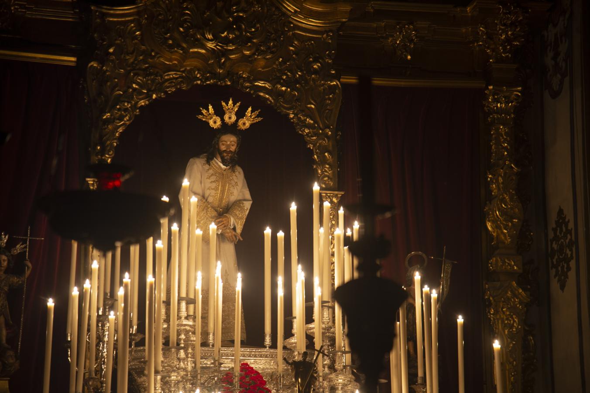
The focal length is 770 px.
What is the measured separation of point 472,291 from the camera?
579 cm

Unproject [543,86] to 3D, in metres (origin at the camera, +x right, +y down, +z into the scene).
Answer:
(1.97, -0.87, 6.10)

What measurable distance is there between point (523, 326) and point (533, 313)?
0.72ft

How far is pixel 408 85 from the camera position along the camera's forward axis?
6.02 metres

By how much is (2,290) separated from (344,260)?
226cm

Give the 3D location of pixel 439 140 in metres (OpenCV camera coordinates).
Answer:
(1.13, -0.43, 6.00)

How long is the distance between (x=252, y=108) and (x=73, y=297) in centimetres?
242

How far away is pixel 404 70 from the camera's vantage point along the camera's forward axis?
6043 mm

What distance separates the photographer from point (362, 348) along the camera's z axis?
1.38 metres

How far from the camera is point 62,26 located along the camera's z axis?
5648 millimetres

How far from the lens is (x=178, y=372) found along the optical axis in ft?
11.9

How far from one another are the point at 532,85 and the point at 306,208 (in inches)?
84.0

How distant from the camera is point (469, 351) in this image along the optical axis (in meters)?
5.67

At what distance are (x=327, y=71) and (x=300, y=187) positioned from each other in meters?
0.89

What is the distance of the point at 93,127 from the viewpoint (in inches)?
212

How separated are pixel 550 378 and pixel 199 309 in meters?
3.17

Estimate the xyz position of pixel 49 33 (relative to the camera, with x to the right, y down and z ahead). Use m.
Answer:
(-1.79, -1.19, 5.63)

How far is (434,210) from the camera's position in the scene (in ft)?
19.3
